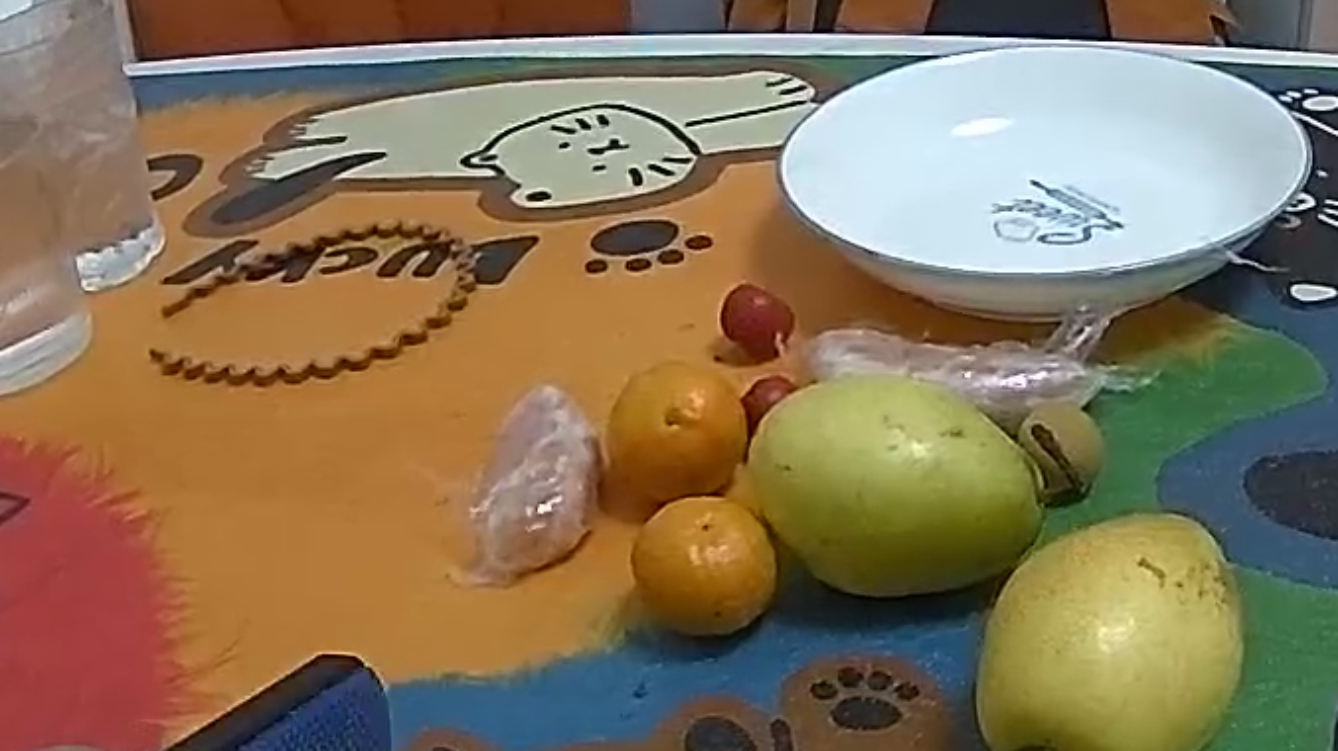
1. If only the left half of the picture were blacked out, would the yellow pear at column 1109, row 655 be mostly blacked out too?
no
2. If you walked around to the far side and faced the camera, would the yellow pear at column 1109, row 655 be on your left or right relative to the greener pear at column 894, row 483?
left
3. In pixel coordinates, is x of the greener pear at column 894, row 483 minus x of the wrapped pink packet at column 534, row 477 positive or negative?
positive
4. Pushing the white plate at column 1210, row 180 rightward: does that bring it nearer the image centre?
no
